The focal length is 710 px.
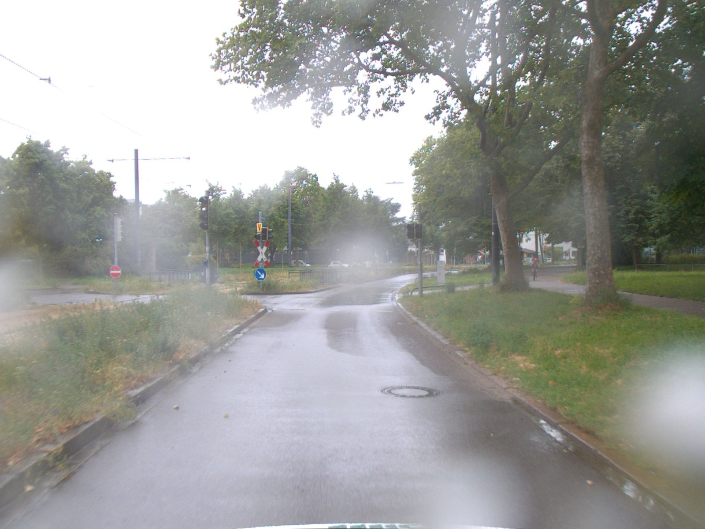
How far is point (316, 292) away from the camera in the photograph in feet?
122

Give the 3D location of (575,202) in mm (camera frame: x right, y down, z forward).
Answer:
(15465, -4105, 49442)

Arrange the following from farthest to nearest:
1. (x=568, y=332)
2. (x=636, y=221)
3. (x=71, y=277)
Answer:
(x=71, y=277), (x=636, y=221), (x=568, y=332)

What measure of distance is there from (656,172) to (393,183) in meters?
39.3

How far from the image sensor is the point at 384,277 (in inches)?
2420

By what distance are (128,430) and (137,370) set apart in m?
2.31

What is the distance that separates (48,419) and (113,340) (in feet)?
10.6

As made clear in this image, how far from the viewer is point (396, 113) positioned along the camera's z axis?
23867mm

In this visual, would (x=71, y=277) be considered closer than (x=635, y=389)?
No

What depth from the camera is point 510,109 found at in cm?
2341

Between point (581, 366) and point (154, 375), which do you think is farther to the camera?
point (581, 366)

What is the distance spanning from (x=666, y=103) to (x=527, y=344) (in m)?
15.0

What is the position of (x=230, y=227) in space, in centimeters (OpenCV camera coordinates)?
(-961, -278, 5614)

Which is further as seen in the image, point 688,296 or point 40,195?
point 40,195

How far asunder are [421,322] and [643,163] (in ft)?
38.1

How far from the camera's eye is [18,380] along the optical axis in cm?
726

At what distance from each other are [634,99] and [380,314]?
9475mm

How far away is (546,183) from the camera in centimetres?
5278

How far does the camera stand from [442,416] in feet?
24.4

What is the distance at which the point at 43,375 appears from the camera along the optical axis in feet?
25.0

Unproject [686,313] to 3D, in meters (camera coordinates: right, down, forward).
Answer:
(6.99, 0.97, 14.94)

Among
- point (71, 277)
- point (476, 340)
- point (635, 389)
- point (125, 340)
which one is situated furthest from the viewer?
point (71, 277)

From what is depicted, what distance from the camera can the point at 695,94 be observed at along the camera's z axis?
2226 centimetres
